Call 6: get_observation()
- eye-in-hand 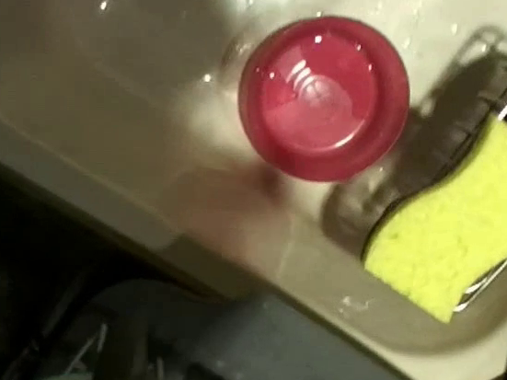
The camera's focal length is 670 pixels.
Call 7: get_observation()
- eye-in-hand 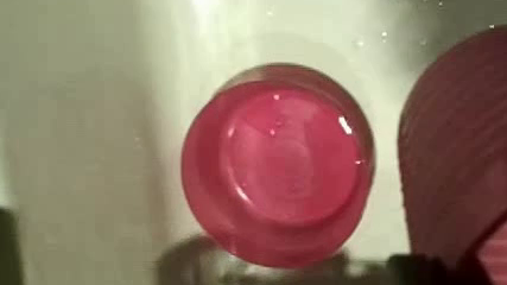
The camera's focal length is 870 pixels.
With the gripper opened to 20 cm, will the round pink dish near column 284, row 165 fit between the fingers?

Yep.

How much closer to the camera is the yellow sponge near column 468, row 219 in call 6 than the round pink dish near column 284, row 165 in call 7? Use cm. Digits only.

16.7

